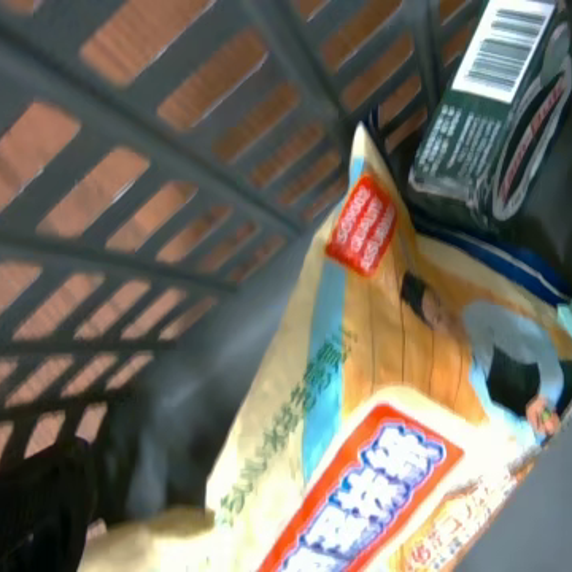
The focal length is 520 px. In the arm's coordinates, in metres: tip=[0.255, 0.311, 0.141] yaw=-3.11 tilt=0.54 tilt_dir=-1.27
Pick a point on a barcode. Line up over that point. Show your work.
Barcode: at (494, 45)
Where the gripper would land: (384, 386)
Gap right in the picture ≈ 0.036 m
Gap up in the picture ≈ 0.108 m
Picture right, in the arm's axes = (cos(yaw), sin(yaw)) = (cos(-3.11), sin(-3.11)) = (-1.000, -0.032)
Picture up, in the arm's axes = (-sin(yaw), cos(yaw)) = (0.032, -1.000)
Move = gap right * picture right + gap up * picture up = 0.036 * (-1.000, -0.032) + 0.108 * (0.032, -1.000) = (-0.033, -0.109) m
Target = tip + move = (0.255, 0.311) + (-0.033, -0.109) = (0.222, 0.202) m
Distance to move = sqrt((-0.033)^2 + (-0.109)^2) = 0.114 m
Lined up to begin with (within 0.02 m)? 0.114 >= 0.02, so no
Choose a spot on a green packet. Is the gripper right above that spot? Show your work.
Green packet: at (494, 121)
Where the gripper would land: (384, 386)
Gap right in the picture ≈ 0.037 m
Gap up in the picture ≈ 0.087 m
Picture right, in the arm's axes = (cos(yaw), sin(yaw)) = (cos(-3.11), sin(-3.11)) = (-1.000, -0.032)
Picture up, in the arm's axes = (-sin(yaw), cos(yaw)) = (0.032, -1.000)
Move = gap right * picture right + gap up * picture up = 0.037 * (-1.000, -0.032) + 0.087 * (0.032, -1.000) = (-0.034, -0.088) m
Target = tip + move = (0.255, 0.311) + (-0.034, -0.088) = (0.221, 0.223) m
Distance to move = sqrt((-0.034)^2 + (-0.088)^2) = 0.094 m
Lined up (within 0.02 m)? 0.094 >= 0.02, so no
